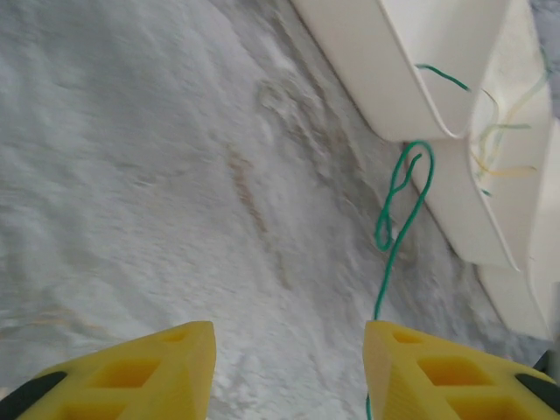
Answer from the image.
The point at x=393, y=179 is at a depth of 38.2 cm.
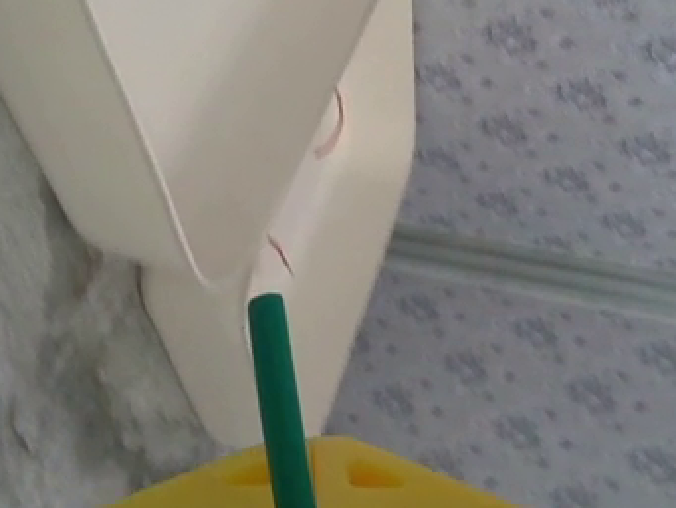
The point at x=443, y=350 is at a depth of 87.3 cm.
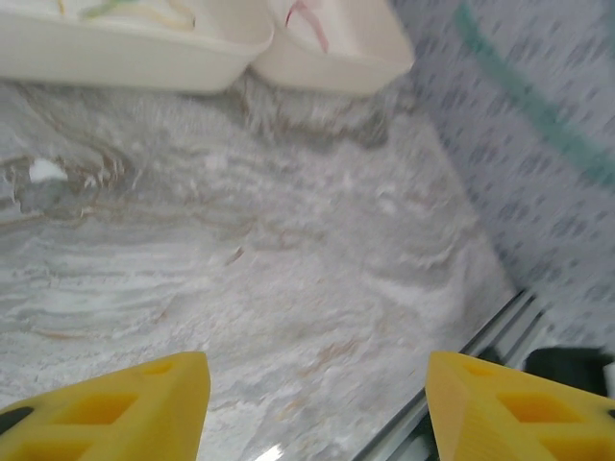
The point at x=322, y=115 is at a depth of 47.4 cm.
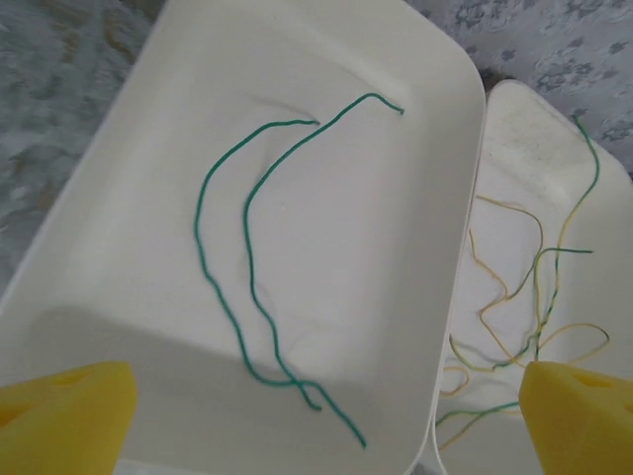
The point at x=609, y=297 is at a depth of 42.8 cm.
